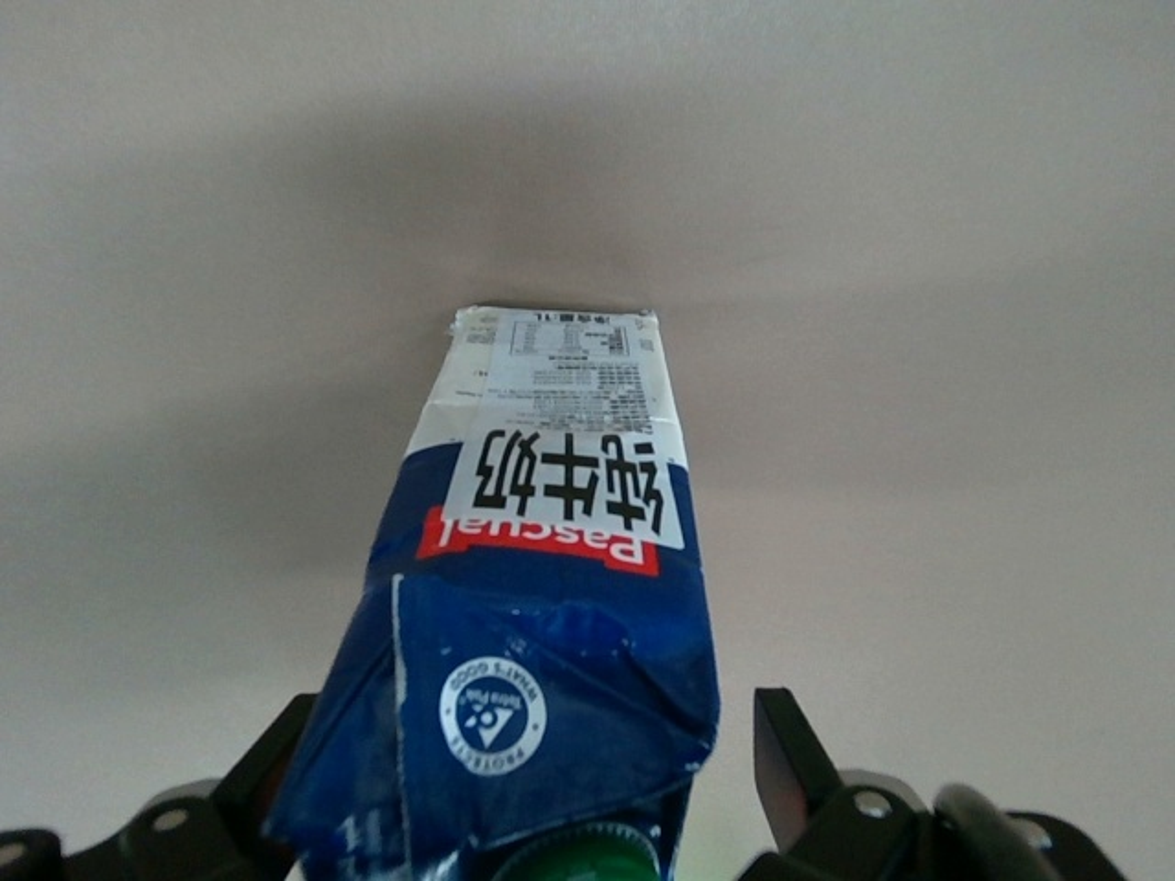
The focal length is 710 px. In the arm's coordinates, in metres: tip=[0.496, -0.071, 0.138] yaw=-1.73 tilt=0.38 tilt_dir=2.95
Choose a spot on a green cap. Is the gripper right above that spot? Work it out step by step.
Green cap: pixel (593, 852)
Spot straight below the gripper: (564, 421)
Error right in the image ≈ 0.011 m
Error up in the image ≈ 0.024 m (measured parallel to the ground, though from here the point appears below the landing spot)
Image right, in the arm's axes = (cos(yaw), sin(yaw)) = (cos(-1.73), sin(-1.73)) = (-0.159, -0.987)
Image up, in the arm's axes = (-sin(yaw), cos(yaw)) = (0.987, -0.159)
Move = error right × image right + error up × image up = 0.011 × (-0.159, -0.987) + 0.024 × (0.987, -0.159) = (0.022, -0.015) m
Goal = tip + move = (0.496, -0.071) + (0.022, -0.015) = (0.518, -0.086) m
Length of the move = √(0.022² + (-0.015)²) = 0.027 m
Lined up (within 0.02 m)? 0.027 ≥ 0.02, so no
